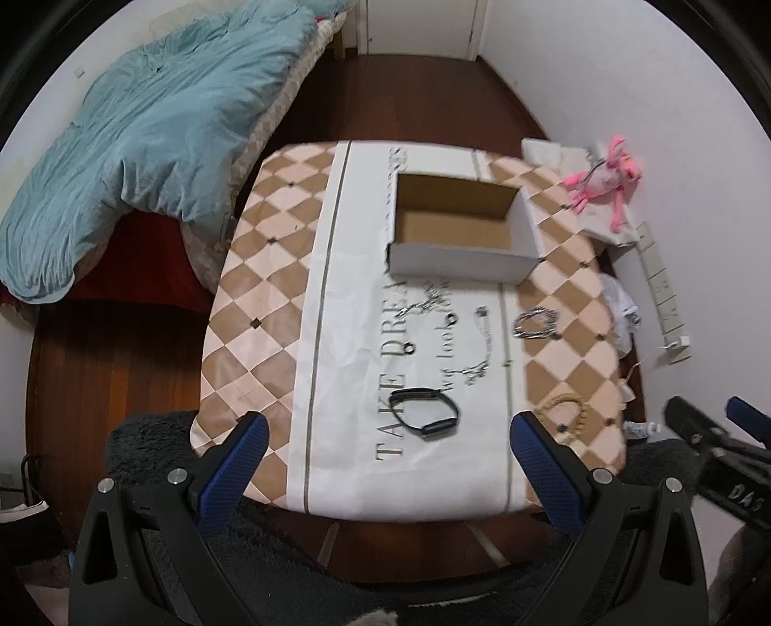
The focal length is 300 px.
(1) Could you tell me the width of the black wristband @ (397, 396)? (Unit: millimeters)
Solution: ~53 mm.
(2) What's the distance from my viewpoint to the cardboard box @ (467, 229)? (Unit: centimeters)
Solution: ~39.3 cm.
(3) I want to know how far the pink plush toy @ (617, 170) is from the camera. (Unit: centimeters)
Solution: ~62.0 cm.
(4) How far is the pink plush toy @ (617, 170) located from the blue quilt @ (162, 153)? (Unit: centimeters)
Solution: ~114.1 cm.
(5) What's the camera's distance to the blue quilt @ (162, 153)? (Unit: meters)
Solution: ~0.293 m.
